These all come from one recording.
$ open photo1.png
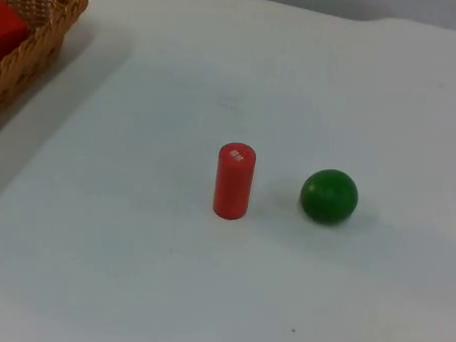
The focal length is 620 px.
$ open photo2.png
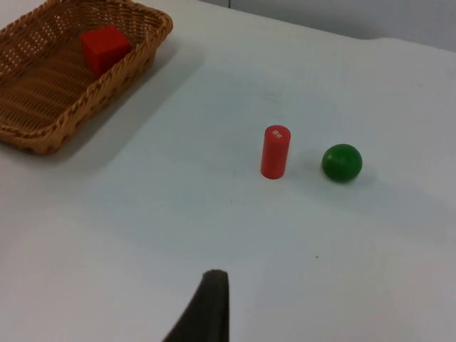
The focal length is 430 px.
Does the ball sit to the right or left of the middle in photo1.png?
right
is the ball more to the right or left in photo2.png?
right
